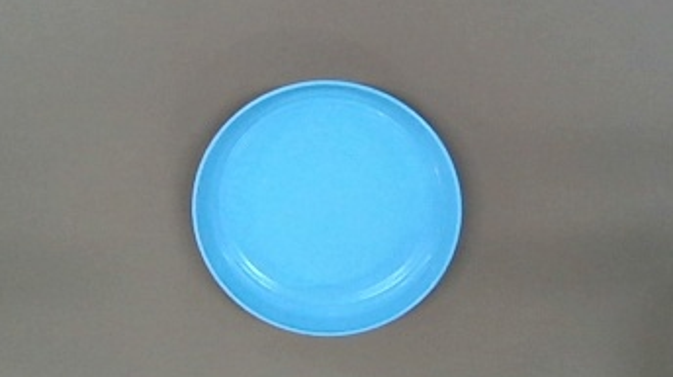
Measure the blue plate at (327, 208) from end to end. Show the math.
Actual size ≈ 20.4 cm
Endpoints: (192, 191), (460, 225)
Size in pixels = √((460 - 192)² + (225 - 191)²) = 270 px
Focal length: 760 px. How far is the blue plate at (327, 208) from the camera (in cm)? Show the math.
Depth = focal length × actual size / size in pixels = 760 × 20.4 / 270 = 57.4 cm
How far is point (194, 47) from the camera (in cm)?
55.9
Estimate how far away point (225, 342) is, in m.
0.619
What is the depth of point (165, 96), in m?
0.568
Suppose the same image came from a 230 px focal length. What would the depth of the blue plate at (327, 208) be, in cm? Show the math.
Depth = focal length × actual size / size in pixels = 230 × 20.4 / 270 = 17.4 cm
